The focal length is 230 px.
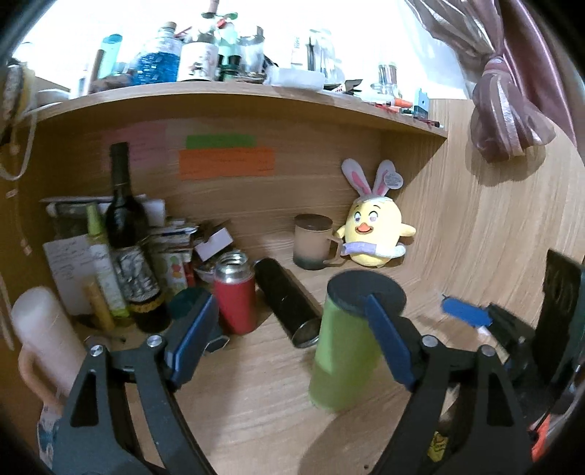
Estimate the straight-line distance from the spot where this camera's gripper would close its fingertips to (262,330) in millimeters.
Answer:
254

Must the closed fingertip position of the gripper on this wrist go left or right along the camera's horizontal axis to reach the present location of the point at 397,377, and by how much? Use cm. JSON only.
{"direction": "right", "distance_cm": 3.9}

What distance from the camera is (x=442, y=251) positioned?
0.44 metres

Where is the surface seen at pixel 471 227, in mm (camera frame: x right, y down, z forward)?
(382, -19, 365)

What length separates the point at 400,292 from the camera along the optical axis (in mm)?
161

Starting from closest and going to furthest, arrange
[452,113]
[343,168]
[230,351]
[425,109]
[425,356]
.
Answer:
[425,356]
[230,351]
[452,113]
[425,109]
[343,168]

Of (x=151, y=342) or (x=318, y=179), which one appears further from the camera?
(x=318, y=179)

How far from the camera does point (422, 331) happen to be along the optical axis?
0.34 meters

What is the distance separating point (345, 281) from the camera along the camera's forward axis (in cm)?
17.5

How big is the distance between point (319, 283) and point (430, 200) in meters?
0.33

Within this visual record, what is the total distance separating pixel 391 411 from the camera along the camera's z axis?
0.20m

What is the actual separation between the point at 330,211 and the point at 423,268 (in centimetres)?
29.3

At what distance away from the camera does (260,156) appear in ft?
1.53

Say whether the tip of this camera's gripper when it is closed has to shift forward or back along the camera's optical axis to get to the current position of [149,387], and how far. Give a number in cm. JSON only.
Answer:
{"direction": "back", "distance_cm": 8.5}

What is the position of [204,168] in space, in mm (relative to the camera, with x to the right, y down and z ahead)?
(-180, -141, 427)

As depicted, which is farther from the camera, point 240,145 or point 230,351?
point 240,145

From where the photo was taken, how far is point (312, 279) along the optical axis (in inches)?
19.73

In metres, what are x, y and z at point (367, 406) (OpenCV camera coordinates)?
(0.097, 0.218, 0.215)

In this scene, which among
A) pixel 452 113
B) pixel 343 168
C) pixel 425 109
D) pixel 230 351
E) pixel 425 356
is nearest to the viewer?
pixel 425 356

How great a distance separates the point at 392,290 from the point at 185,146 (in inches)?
17.18

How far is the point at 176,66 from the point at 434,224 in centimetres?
58.4

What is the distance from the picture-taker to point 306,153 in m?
0.51

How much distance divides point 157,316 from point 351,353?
11.70 inches

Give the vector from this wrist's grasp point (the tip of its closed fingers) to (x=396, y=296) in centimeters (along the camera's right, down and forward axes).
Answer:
(8.0, 1.1, 2.4)

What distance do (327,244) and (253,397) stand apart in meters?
0.36

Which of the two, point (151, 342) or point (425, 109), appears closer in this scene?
point (151, 342)

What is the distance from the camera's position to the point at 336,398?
188mm
